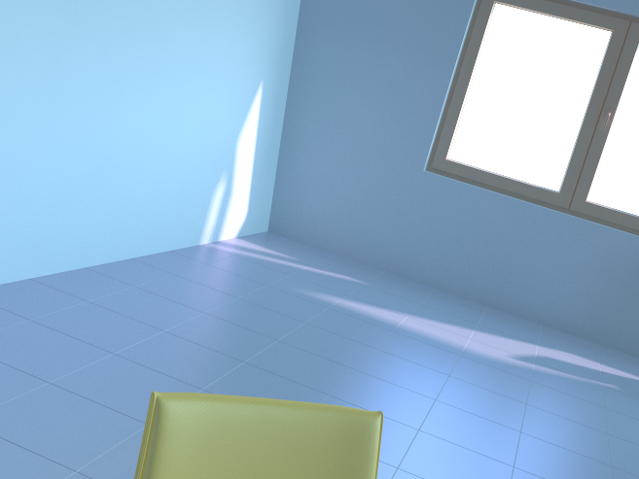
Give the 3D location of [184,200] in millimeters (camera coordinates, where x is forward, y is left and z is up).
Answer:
(4630, 727, 210)

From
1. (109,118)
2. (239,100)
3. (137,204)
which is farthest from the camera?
(239,100)

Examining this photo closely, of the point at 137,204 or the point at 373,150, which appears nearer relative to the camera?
the point at 137,204

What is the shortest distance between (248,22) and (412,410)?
2.59 meters

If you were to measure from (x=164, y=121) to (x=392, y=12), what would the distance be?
6.70 ft

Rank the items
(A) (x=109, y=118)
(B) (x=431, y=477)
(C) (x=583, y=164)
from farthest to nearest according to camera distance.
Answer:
(C) (x=583, y=164) > (A) (x=109, y=118) > (B) (x=431, y=477)

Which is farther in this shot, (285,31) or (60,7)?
(285,31)

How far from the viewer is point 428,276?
5649 mm

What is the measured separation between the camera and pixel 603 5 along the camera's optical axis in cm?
517

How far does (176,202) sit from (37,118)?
135 cm

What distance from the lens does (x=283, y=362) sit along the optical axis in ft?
11.3

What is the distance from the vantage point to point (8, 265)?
3416 mm

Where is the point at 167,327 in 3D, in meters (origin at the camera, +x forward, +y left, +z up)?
(3.47, 0.61, -0.35)

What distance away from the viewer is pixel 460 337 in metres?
4.61

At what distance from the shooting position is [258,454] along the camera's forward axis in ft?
3.79

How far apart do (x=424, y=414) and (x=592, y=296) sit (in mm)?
2429

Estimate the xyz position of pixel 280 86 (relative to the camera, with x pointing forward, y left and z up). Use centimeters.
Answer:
(564, 26, 101)

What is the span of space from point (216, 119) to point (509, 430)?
2.35 m

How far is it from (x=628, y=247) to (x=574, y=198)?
44cm

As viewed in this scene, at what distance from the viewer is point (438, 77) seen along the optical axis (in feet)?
18.0

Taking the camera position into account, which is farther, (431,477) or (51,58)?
(51,58)

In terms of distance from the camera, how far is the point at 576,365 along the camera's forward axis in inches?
186

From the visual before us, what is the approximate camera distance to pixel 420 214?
562 cm
